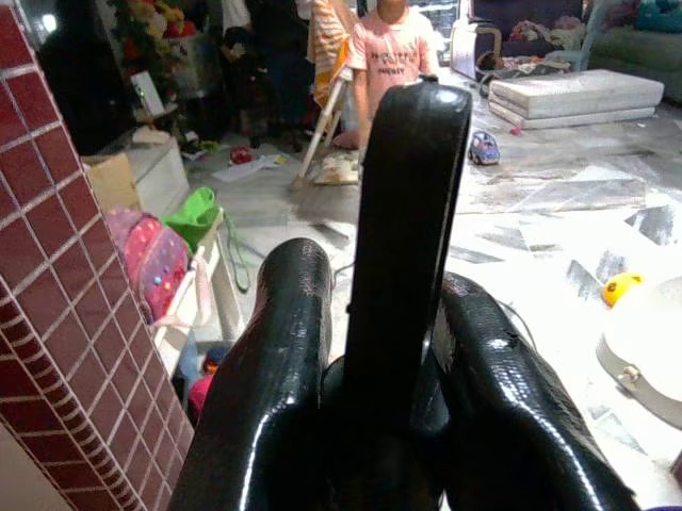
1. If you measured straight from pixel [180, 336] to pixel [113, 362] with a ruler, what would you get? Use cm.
32.9 centimeters.
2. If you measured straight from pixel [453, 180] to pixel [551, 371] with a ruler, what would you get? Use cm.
3.1 centimeters.
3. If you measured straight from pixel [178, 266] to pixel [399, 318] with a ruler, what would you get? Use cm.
83.7 centimeters.
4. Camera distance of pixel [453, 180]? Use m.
0.059 meters.
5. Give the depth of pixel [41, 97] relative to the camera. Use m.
0.403 meters.
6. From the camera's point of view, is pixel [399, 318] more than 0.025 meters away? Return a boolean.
True
